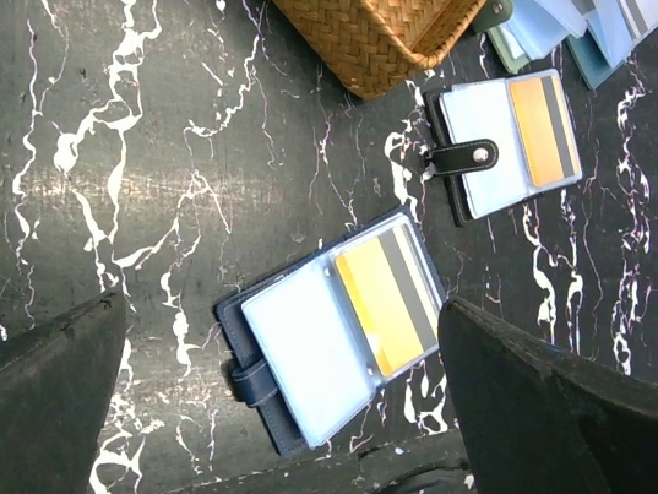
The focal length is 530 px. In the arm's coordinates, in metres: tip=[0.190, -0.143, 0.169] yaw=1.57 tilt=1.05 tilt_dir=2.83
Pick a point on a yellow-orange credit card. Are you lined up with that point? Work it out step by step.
Yellow-orange credit card: pixel (379, 265)
Going straight down, the gripper lands at: (148, 301)
Gap right in the image ~ 0.145 m
Gap up in the image ~ 0.024 m
Image right, in the arm's axes = (cos(yaw), sin(yaw)) = (cos(1.57), sin(1.57)) = (0.001, 1.000)
Image up, in the arm's axes = (-sin(yaw), cos(yaw)) = (-1.000, 0.001)
Move = gap right * image right + gap up * image up = 0.145 * (0.001, 1.000) + 0.024 * (-1.000, 0.001) = (-0.024, 0.145) m
Goal = tip + move = (0.190, -0.143) + (-0.024, 0.145) = (0.166, 0.002) m
Length of the move = sqrt((-0.024)**2 + 0.145**2) = 0.147 m
Lined up (within 0.02 m)? 0.147 >= 0.02, so no
